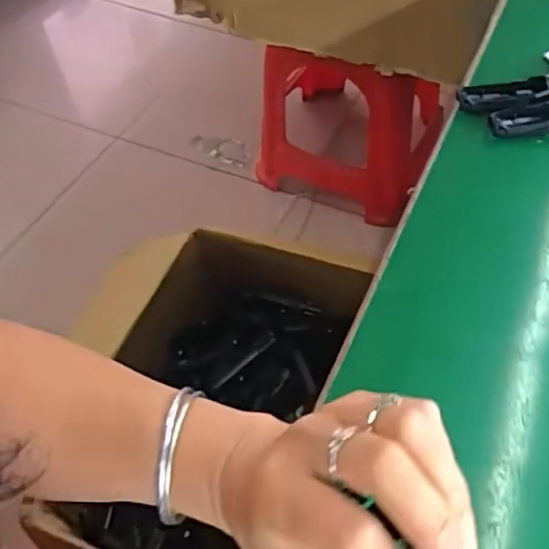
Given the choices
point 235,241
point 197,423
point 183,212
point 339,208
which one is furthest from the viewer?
point 183,212

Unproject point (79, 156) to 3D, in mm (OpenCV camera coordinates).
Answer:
(-519, -329, 1718)

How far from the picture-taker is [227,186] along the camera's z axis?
1530 mm

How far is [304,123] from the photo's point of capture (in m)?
1.667

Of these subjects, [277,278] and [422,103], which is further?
[422,103]

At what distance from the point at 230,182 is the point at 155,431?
1215 millimetres

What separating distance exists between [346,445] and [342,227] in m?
1.196

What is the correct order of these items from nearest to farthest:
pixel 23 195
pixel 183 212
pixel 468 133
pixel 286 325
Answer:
pixel 468 133 < pixel 286 325 < pixel 183 212 < pixel 23 195

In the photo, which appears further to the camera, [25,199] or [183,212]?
[25,199]

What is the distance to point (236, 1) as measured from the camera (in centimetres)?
114.7

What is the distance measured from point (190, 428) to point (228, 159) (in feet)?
4.045

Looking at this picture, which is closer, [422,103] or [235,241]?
[235,241]

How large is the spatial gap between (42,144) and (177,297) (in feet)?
2.883

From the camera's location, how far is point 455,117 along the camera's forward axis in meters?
0.536

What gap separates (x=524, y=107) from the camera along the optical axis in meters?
0.513

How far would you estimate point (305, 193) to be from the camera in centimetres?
142.7

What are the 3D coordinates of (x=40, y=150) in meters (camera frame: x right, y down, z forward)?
(-0.631, -0.353, 1.759)

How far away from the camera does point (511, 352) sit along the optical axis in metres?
0.426

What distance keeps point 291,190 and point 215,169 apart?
0.716 feet

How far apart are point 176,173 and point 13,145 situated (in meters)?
0.512

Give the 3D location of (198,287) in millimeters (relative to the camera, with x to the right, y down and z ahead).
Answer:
(-126, 15, 1115)

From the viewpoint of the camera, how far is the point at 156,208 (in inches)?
63.98

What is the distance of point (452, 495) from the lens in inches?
9.25
